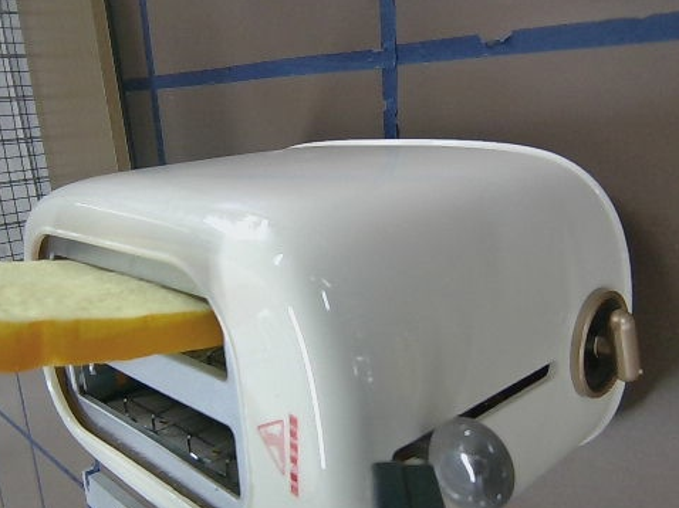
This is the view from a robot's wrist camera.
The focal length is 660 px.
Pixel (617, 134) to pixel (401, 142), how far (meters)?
About 0.100 m
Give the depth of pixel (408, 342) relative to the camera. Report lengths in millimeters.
About 175 mm
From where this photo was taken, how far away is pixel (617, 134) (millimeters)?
About 259 mm
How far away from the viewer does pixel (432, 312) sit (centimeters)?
About 18.1 cm
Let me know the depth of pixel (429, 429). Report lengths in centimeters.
About 17.7 cm
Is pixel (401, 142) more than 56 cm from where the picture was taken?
Nope
